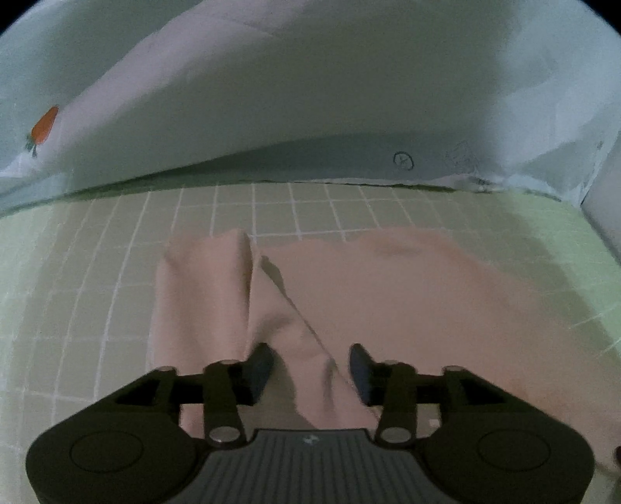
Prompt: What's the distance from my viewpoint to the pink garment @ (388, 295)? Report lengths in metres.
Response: 0.211

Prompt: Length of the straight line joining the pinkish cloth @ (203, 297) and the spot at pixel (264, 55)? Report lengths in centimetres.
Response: 19.7

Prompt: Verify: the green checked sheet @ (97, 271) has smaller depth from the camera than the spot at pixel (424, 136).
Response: yes

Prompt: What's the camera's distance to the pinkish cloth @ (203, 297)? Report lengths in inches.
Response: 7.2

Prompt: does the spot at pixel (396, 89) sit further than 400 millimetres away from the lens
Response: no

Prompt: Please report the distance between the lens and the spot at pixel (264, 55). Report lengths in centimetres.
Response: 17.7

